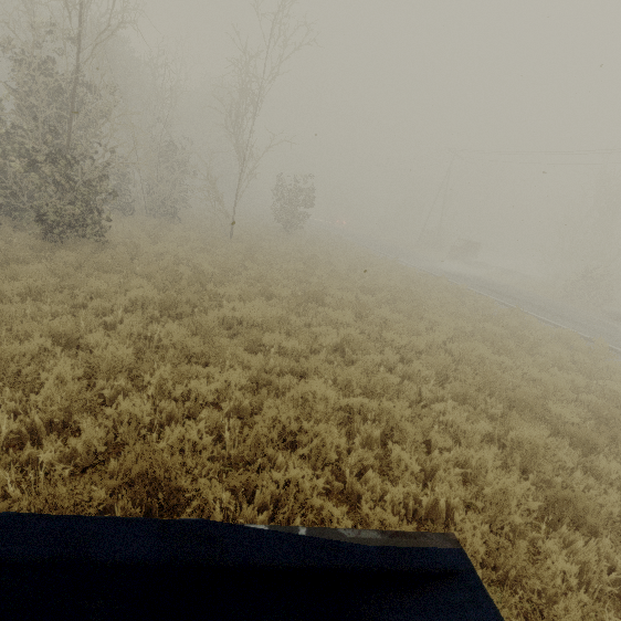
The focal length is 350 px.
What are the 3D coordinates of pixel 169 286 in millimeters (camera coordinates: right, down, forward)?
(-3719, -632, 9329)

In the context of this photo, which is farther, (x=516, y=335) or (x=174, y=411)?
(x=516, y=335)

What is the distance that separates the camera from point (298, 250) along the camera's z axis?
20253mm

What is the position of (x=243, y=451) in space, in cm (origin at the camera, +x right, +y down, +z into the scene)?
(-89, 187, 467)

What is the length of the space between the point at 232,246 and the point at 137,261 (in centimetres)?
610

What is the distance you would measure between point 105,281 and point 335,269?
1173cm

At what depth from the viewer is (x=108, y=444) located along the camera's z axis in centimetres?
433

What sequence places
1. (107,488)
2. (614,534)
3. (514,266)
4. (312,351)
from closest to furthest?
(107,488) < (614,534) < (312,351) < (514,266)

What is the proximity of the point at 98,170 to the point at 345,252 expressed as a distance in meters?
15.3

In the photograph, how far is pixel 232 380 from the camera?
5.53m

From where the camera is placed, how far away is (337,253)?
2237 centimetres

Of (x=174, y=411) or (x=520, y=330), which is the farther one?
(x=520, y=330)

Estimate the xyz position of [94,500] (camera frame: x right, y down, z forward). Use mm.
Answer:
(-2128, 1866, 3467)

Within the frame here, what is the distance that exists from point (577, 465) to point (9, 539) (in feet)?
23.9

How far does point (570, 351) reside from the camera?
11.8m

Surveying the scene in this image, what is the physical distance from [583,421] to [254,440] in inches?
276

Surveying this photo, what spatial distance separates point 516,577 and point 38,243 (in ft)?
43.7

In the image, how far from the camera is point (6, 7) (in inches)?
1267

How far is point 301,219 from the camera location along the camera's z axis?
2716 cm

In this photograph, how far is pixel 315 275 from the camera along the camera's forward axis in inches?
600

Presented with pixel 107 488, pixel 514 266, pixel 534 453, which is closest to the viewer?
pixel 107 488

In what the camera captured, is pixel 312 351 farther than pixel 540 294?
No

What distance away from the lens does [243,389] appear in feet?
18.9
